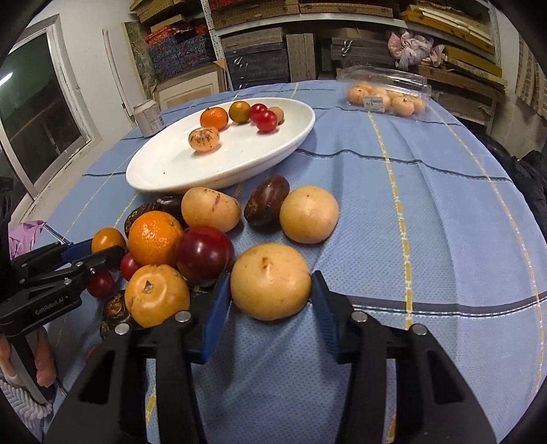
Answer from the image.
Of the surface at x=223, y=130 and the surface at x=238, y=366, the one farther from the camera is the surface at x=223, y=130.
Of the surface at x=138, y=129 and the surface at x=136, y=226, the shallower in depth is the surface at x=136, y=226.
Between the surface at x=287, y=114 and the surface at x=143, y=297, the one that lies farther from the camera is the surface at x=287, y=114.
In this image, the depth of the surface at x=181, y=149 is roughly 11.4 inches.
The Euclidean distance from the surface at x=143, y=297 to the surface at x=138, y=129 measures 24.0 inches.
